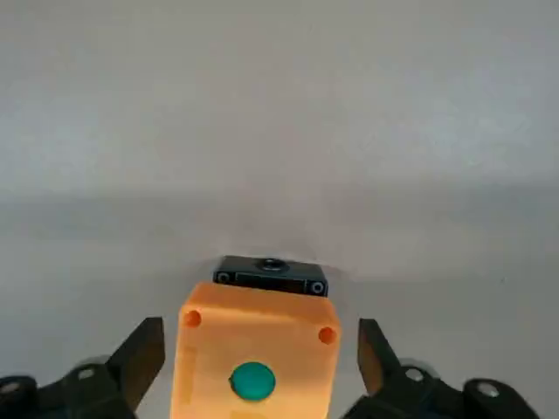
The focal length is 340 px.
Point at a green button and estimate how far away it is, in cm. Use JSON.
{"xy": [254, 382], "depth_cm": 15.6}
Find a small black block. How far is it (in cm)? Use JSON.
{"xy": [270, 275], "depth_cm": 20.3}
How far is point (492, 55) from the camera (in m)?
0.217
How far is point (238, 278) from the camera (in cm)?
20.2
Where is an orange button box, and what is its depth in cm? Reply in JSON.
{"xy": [258, 350], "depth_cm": 15.5}
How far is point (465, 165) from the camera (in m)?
0.225
